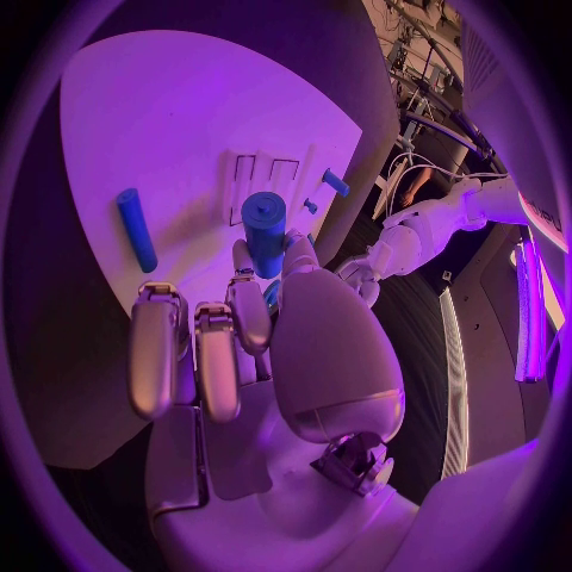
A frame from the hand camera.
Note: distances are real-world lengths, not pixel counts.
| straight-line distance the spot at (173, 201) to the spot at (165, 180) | 16 millimetres |
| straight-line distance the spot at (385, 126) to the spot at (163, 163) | 527 millimetres |
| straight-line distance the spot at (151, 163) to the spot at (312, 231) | 320 millimetres |
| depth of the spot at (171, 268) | 128 millimetres |
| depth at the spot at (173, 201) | 97 millimetres |
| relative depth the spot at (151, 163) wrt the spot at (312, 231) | -280 millimetres |
